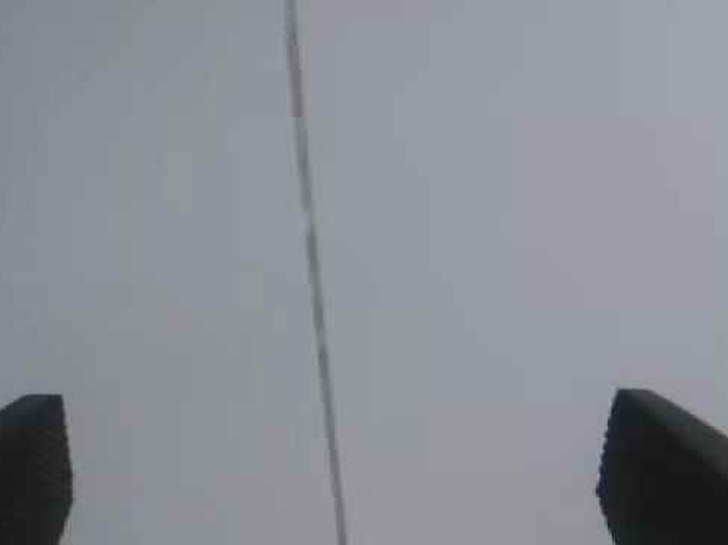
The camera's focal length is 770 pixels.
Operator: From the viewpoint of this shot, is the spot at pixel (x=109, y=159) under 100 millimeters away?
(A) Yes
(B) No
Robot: B
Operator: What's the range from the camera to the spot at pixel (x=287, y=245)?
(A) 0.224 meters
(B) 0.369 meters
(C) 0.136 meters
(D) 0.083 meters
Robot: B
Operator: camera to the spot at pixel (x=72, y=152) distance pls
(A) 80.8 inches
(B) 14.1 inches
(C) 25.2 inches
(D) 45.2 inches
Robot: B
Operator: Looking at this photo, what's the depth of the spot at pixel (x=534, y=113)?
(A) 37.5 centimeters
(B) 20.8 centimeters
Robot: A
